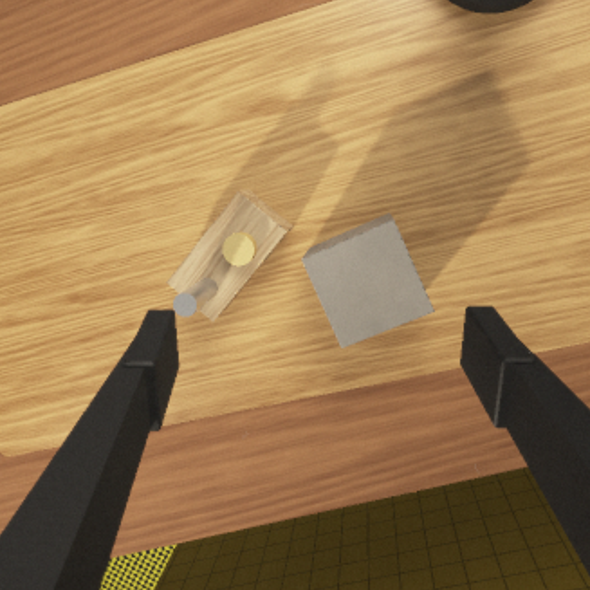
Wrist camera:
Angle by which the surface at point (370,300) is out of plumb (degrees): 90
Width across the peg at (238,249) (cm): 2.0
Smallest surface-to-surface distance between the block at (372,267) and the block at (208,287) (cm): 1.8
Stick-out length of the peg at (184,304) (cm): 5.0
